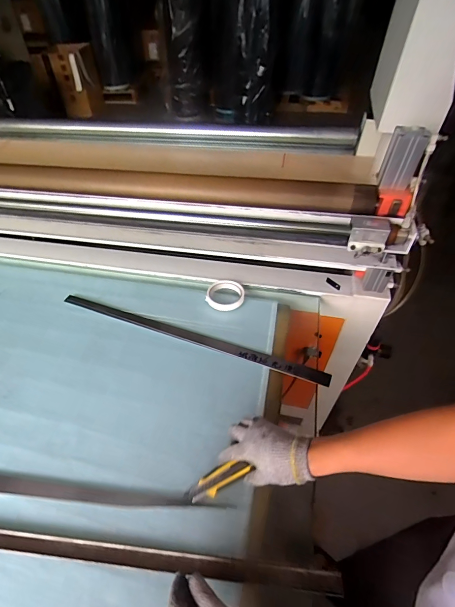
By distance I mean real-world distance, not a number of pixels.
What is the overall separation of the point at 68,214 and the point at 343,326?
0.756m

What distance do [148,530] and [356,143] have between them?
1194mm

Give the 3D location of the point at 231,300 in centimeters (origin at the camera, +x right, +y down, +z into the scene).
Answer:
(0.7, -0.3, 86.7)

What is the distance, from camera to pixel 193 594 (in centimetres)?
36.0

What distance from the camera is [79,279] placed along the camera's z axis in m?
0.910

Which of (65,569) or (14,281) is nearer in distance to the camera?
(65,569)

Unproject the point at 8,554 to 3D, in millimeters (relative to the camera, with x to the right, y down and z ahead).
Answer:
(-328, 375, 442)

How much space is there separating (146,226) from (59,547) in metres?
0.664

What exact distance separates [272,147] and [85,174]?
2.077 ft

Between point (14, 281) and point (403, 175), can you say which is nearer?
point (403, 175)

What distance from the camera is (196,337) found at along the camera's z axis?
0.754m

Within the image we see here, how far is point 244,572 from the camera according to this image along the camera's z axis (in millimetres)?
438

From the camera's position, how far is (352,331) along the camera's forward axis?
0.918 meters

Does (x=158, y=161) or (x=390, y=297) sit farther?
(x=158, y=161)

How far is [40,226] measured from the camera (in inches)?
33.82

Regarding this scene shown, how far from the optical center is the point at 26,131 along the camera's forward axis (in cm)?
135.9

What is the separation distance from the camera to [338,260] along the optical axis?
77.1 centimetres

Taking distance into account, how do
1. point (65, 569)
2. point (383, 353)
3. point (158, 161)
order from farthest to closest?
point (158, 161)
point (383, 353)
point (65, 569)

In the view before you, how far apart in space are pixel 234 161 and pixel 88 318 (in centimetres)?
82.0

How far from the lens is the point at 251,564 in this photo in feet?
1.464

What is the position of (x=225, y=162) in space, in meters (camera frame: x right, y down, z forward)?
(-0.016, -0.510, 1.311)

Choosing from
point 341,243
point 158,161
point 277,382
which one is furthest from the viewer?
point 158,161

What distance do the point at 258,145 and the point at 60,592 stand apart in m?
1.279
